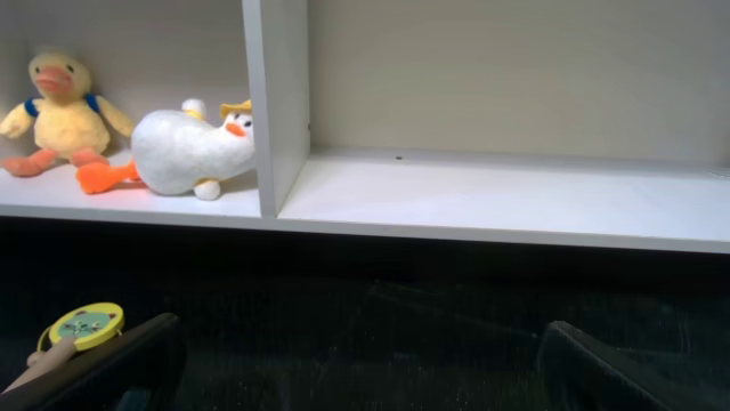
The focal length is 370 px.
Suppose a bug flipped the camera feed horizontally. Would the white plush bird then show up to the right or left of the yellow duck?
left
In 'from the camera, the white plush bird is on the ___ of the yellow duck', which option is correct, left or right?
right
